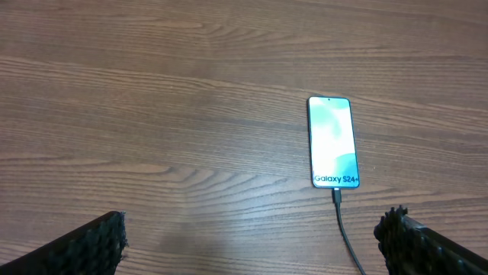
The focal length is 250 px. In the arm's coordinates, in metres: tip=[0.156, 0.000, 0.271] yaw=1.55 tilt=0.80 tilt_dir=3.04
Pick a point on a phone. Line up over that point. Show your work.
Phone: pixel (332, 147)
Where the gripper would land: (225, 226)
Error right in the picture ≈ 0.170 m
Error up in the picture ≈ 0.123 m
Picture right, in the arm's axes = (cos(yaw), sin(yaw)) = (cos(1.55), sin(1.55)) = (0.021, 1.000)
Picture up, in the arm's axes = (-sin(yaw), cos(yaw)) = (-1.000, 0.021)
Move = error right * picture right + error up * picture up = 0.170 * (0.021, 1.000) + 0.123 * (-1.000, 0.021) = (-0.119, 0.173) m
New position = tip + move = (0.156, 0.000) + (-0.119, 0.173) = (0.037, 0.173) m
Length of the move = sqrt((-0.119)^2 + 0.173^2) = 0.210 m
Already lined up (within 0.02 m)? 0.210 >= 0.02, so no
